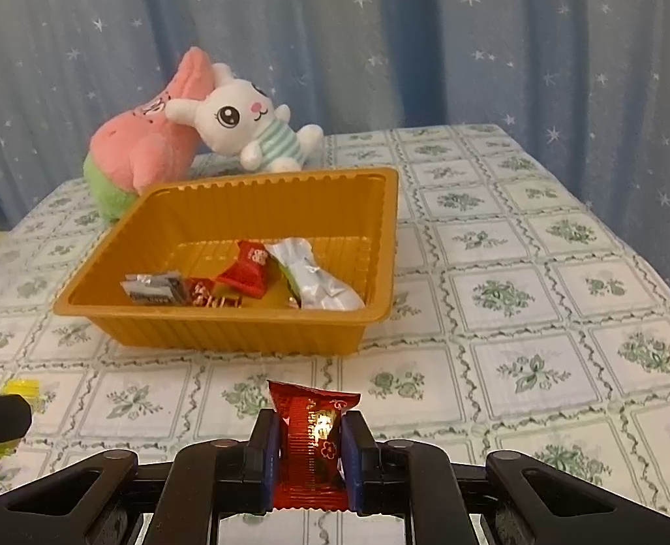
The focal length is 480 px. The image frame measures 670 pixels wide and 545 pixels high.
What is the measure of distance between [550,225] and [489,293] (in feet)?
0.442

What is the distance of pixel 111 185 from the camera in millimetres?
550

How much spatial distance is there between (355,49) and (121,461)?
0.750m

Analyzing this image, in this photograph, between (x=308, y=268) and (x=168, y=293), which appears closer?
(x=168, y=293)

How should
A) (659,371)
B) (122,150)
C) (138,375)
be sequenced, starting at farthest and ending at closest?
(122,150)
(138,375)
(659,371)

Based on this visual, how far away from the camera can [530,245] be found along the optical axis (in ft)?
1.473

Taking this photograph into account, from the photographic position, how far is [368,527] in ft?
0.803

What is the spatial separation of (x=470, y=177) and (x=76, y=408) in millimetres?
505

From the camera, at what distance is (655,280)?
38.7 centimetres

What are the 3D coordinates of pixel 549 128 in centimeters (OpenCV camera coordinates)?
(39.3, -26.7, 80.7)

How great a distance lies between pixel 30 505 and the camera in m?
0.064

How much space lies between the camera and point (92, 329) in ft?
1.387

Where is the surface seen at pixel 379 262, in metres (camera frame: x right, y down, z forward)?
(0.032, -0.007, 0.346)

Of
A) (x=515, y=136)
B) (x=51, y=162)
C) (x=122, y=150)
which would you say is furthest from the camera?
(x=51, y=162)

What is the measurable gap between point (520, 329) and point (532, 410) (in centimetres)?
8.2

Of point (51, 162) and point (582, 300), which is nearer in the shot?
point (582, 300)

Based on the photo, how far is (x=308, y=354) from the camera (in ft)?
1.205

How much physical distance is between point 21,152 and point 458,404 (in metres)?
1.273

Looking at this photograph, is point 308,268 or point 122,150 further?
point 122,150

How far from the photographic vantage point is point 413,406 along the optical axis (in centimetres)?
31.5

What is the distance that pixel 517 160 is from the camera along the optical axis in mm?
608

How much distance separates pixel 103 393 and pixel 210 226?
0.722ft

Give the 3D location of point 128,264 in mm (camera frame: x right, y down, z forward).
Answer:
(-198, -10, 441)
